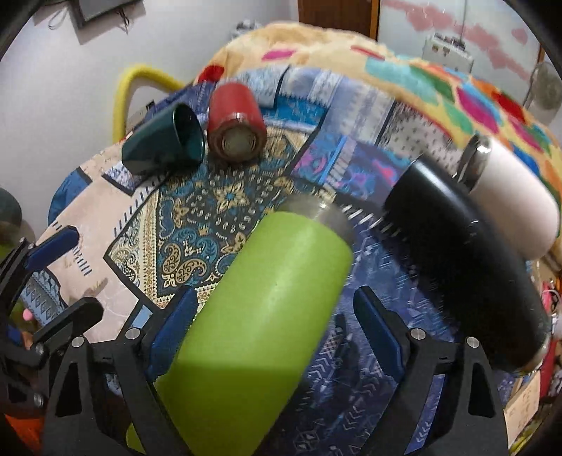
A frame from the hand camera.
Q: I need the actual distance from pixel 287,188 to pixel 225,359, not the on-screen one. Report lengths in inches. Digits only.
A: 6.1
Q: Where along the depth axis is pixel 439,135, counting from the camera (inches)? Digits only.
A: 11.8
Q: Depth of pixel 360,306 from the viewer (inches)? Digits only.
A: 3.9
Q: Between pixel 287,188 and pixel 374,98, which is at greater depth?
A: pixel 374,98
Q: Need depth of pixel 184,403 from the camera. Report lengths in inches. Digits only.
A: 2.5
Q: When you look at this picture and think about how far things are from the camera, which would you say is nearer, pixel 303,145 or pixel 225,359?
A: pixel 225,359
